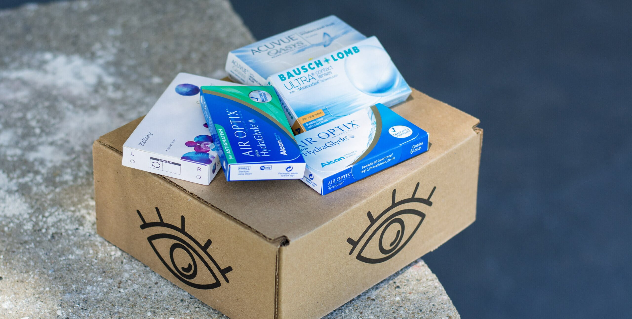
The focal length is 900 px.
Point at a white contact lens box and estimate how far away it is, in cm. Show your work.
Location: (339, 85)
Edge pixels: (280, 100), (397, 69)
Size in pixels = sqrt((397 - 280)^2 + (100 - 69)^2) = 121 px
Actual size: about 10.3 cm
Depth = focal length * actual size / size in pixels = 900 * 10.3 / 121 = 76.6 cm
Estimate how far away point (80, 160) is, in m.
0.91
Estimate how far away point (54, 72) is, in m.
1.03
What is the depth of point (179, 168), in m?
0.70
